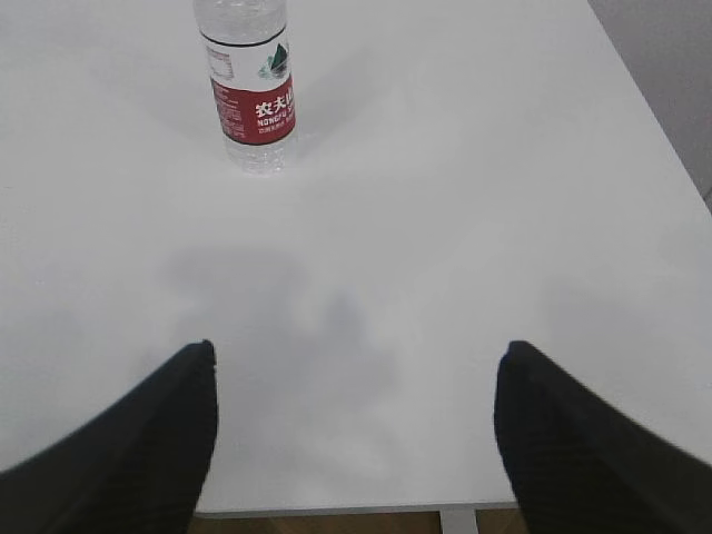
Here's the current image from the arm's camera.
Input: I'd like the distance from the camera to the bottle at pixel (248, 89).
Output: Looks like 40.5 centimetres.
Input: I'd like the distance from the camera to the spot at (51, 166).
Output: Looks like 47.2 centimetres.
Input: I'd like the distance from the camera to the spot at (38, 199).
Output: Looks like 44.9 centimetres.
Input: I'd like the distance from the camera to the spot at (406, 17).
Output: Looks like 63.3 centimetres.
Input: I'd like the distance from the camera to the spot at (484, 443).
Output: Looks like 32.9 centimetres.
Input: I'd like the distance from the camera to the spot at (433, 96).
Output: Looks like 54.7 centimetres.
